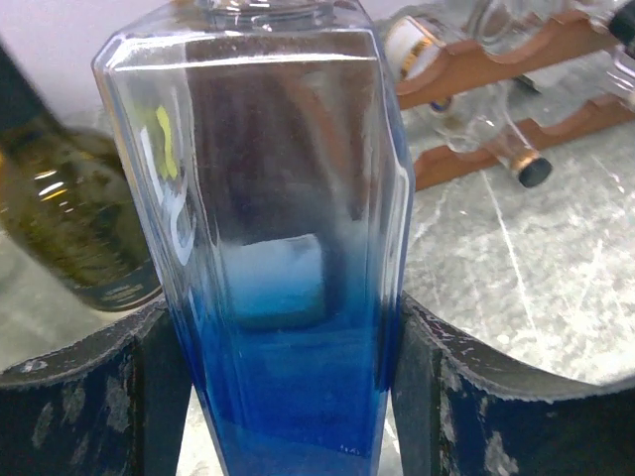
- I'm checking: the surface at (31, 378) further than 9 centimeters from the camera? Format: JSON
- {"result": false}
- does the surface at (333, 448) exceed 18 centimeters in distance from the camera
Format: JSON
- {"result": false}
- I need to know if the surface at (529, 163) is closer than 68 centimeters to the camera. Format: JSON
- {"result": true}
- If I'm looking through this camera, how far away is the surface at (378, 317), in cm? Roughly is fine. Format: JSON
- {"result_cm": 10}
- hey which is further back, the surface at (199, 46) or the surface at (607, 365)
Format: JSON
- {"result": "surface at (607, 365)"}
